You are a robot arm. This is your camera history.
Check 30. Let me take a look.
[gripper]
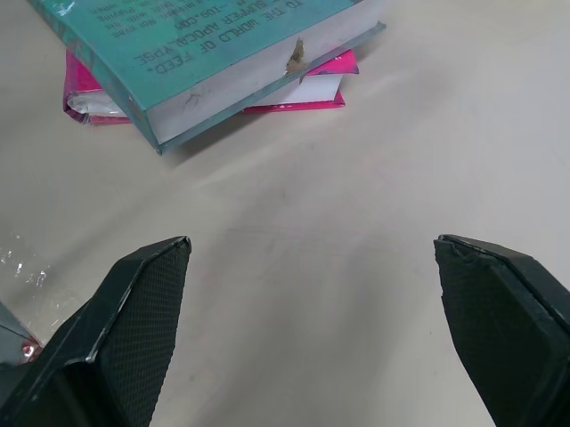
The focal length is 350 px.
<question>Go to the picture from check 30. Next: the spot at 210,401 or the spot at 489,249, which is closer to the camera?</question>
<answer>The spot at 489,249</answer>
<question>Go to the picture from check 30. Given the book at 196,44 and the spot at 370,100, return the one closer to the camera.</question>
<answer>The book at 196,44</answer>
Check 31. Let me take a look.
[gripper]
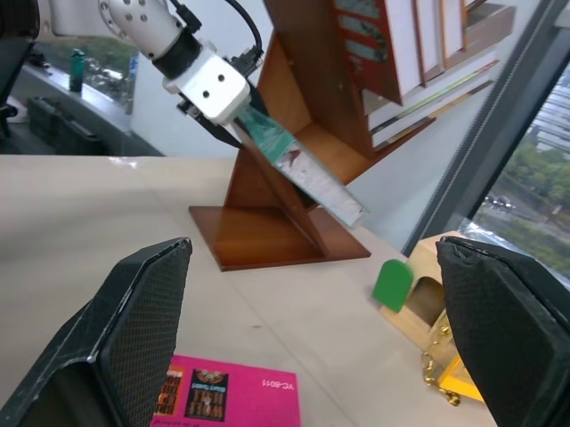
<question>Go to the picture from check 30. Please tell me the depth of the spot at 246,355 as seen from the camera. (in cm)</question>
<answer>~14.0 cm</answer>
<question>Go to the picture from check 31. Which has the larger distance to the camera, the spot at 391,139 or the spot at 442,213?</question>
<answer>The spot at 442,213</answer>
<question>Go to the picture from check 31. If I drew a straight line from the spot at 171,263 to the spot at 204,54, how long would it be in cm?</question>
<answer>~28.1 cm</answer>
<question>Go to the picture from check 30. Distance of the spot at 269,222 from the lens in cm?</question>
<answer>~17.4 cm</answer>
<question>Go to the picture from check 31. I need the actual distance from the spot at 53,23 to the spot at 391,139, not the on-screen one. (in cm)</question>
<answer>~40.2 cm</answer>
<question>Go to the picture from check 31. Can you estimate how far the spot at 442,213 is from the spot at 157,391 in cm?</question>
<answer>~84.8 cm</answer>
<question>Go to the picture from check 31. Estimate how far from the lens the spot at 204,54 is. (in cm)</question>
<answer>~31.6 cm</answer>
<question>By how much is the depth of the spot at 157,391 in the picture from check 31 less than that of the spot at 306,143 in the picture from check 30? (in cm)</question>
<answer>12.7 cm</answer>
